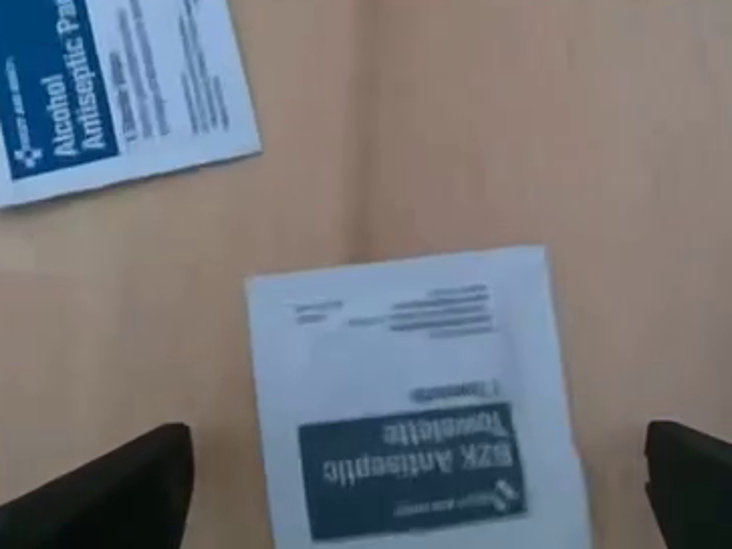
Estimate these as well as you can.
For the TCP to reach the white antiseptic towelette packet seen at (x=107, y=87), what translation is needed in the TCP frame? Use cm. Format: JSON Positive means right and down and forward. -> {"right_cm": -5.7, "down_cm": -5.9, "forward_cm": 3.0}
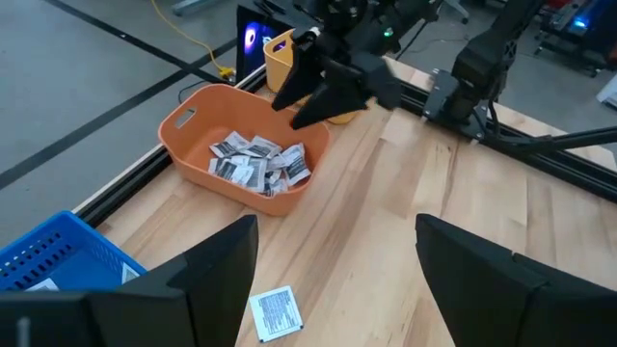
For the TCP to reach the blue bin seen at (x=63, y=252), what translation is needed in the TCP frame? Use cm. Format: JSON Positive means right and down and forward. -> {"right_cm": -27.7, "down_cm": 13.4, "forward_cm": 18.6}
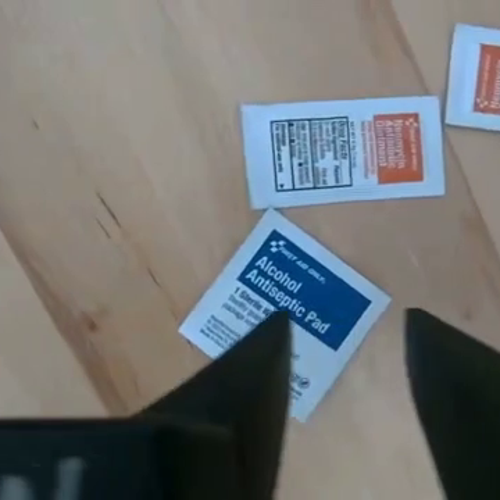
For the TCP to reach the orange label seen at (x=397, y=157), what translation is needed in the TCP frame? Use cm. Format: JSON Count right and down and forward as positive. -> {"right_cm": 1.8, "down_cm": -3.5, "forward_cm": 5.1}
